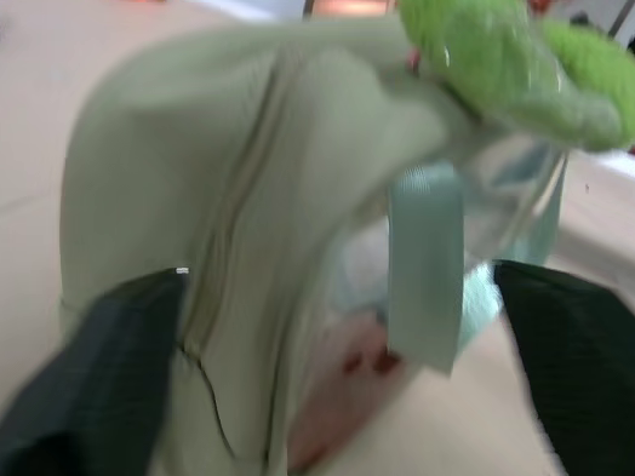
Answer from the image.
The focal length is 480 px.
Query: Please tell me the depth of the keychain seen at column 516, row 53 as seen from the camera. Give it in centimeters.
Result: 11.1
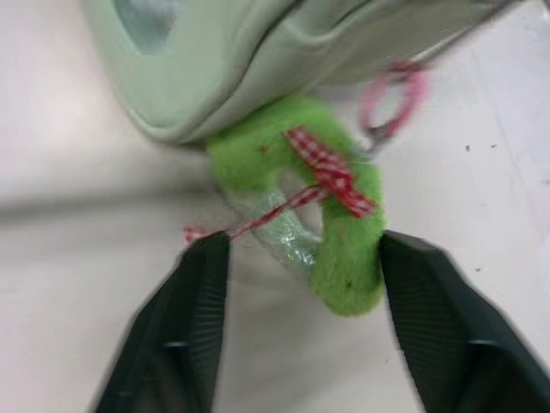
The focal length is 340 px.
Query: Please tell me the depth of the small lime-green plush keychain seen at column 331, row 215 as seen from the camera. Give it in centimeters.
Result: 9.7
